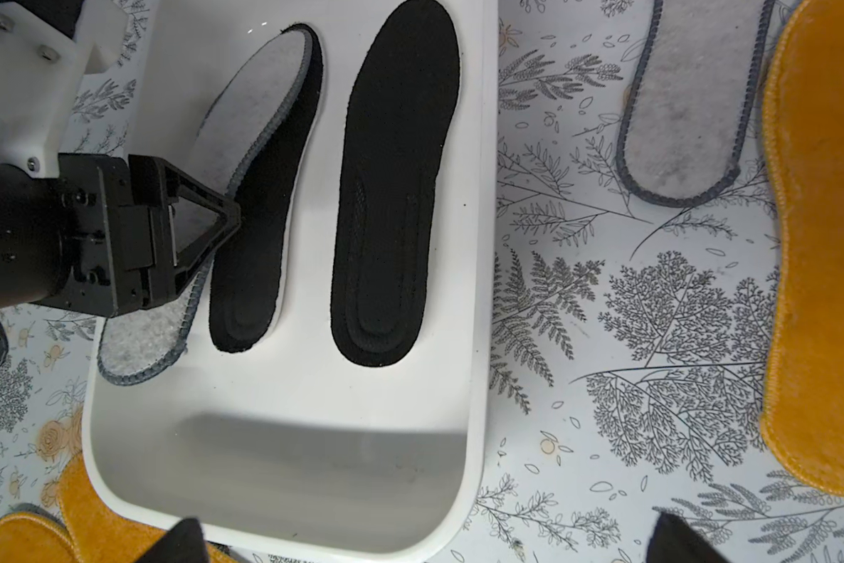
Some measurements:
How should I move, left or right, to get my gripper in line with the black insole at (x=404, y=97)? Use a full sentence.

With the gripper as reference, the black insole at (x=404, y=97) sits to the left.

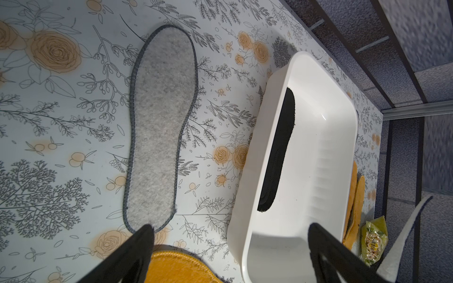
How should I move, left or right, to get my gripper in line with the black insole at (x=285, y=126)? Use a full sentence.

With the gripper as reference, the black insole at (x=285, y=126) sits to the right.

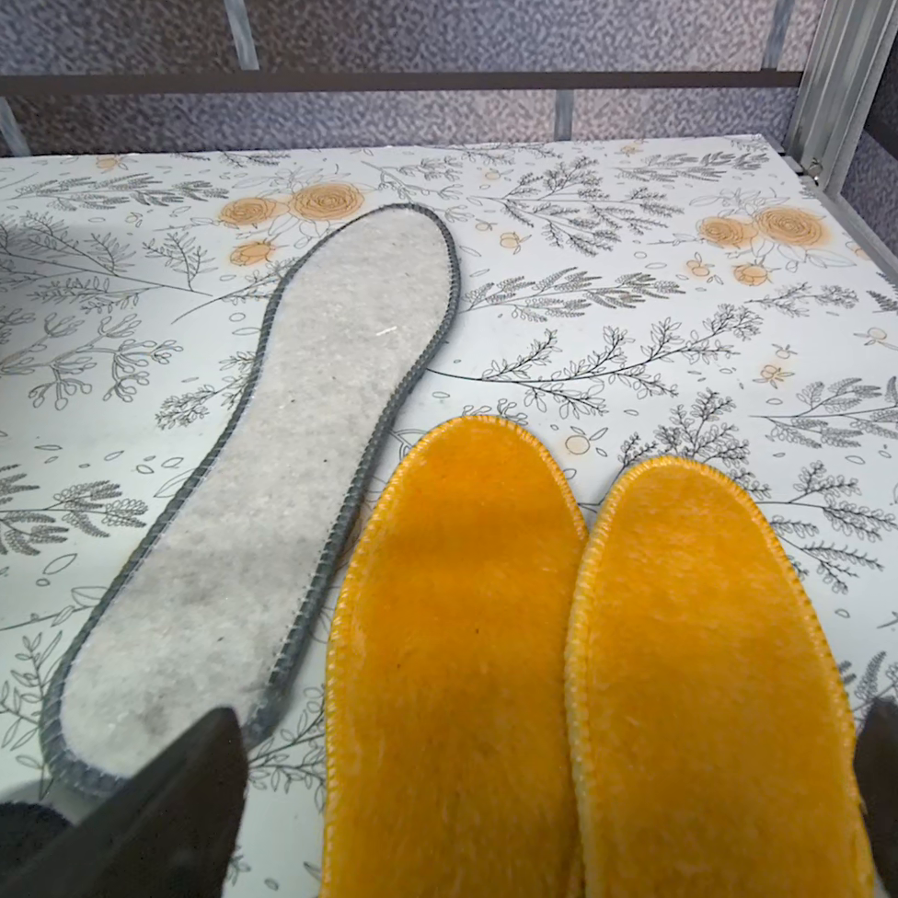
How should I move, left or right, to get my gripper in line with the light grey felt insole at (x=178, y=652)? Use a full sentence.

With the gripper as reference, the light grey felt insole at (x=178, y=652) sits to the left.

